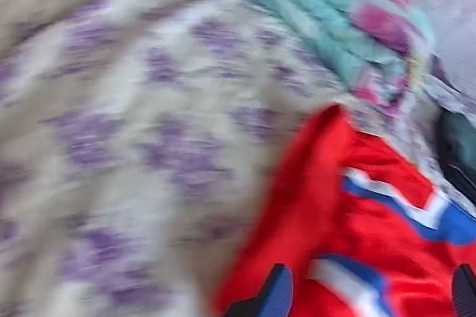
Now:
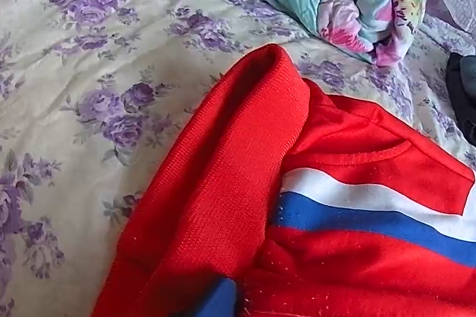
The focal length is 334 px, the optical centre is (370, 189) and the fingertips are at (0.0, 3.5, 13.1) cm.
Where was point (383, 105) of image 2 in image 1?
[389, 145]
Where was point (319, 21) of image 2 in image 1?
[353, 81]
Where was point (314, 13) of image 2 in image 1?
[350, 74]
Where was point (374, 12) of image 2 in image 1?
[389, 79]
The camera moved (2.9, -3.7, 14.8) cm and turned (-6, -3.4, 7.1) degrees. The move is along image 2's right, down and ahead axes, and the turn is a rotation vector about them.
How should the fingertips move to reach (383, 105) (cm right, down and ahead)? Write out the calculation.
Match in image 1: (389, 145)
Lens distortion: small
Without the rotation = (389, 145) rotated by (6, 3.4, -7.1) degrees = (402, 105)
Disparity in x = 402 - 383 = 19 px
Pixels from centre = 402 - 370 = 32 px
Depth = (focal length · move right - pixels from centre · move ahead) / disparity = (334 · 2.9 - 32 · 14.8) / 19 = (968.6 - 473.6) / 19 = 495 / 19 = 26.1 cm
Right of the camera = (x - centre x) · depth / focal length = (383 - 370) · 26.1 / 334 = 1.0 cm
Down from the camera = (y - centre y) · depth / focal length = (105 - 189) · 26.1 / 334 = -6.6 cm
Offset = (right, down, depth) - fingertips = (1.0, -6.6, 26.1) - (0.0, 3.5, 13.1) = (1.0, -10.1, 13.0) cm
Between the fingers? no
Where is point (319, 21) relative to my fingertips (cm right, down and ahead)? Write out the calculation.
Match in image 1: (353, 81)
Lens distortion: too large to triangulate
Depth ≈ 27.8 cm
Right of the camera ≈ -4.8 cm
Down from the camera ≈ -15.5 cm
Offset = (right, down, depth) - fingertips = (-4.8, -15.5, 27.8) - (0.0, 3.5, 13.1) = (-4.8, -19.0, 14.7) cm
Between the fingers? no
